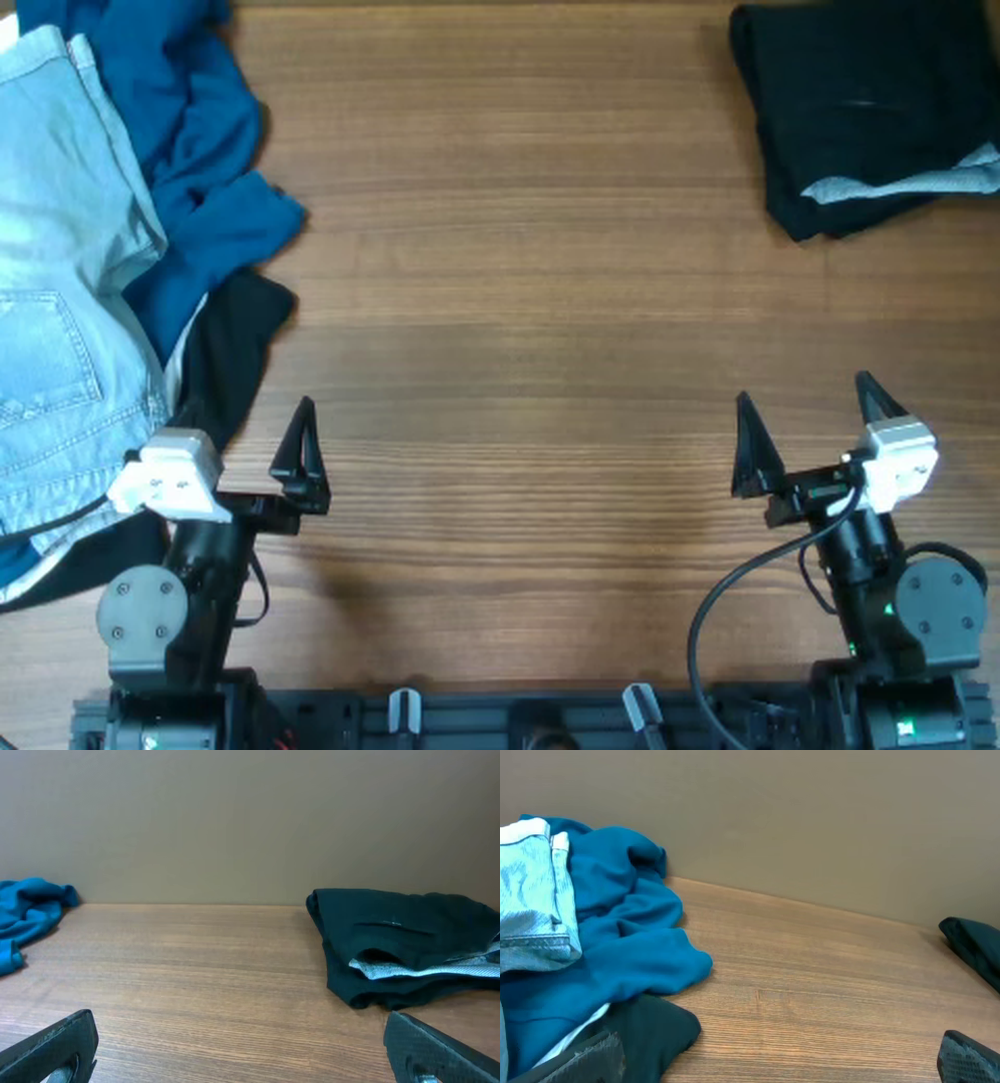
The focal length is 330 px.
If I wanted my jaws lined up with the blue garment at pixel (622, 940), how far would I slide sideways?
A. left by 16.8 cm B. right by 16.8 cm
A.
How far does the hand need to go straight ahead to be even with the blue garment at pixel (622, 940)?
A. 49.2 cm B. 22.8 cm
B.
